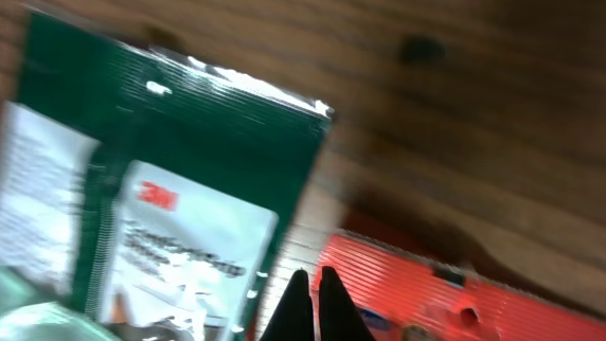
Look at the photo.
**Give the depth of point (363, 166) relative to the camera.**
13.7cm

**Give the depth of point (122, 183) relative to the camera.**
13.9cm

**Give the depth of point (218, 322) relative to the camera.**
13.7cm

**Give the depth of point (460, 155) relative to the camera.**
13.0cm

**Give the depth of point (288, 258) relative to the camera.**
14.7cm

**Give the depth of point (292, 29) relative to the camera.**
13.5cm

